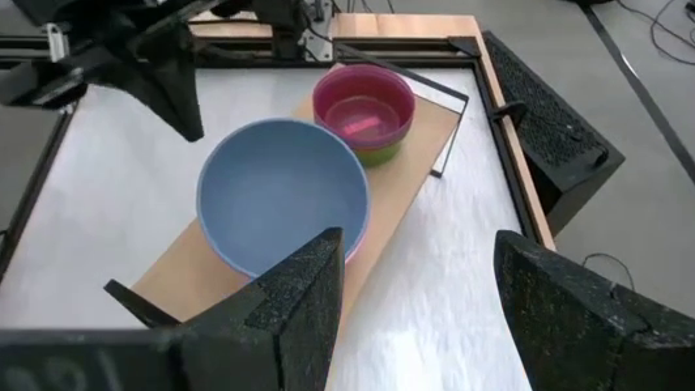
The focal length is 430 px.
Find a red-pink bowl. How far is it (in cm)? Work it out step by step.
Pixel: (363, 96)
Opposite edges: (314, 106), (414, 106)
Span in pixels = 414 - 314 = 100 px
Real span: about 12.0 cm
Distance = focal length * real span / span in pixels = 430 * 12.0 / 100 = 51.6 cm
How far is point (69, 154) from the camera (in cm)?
66.4
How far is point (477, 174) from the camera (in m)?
0.749
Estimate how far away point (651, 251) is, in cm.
174.3
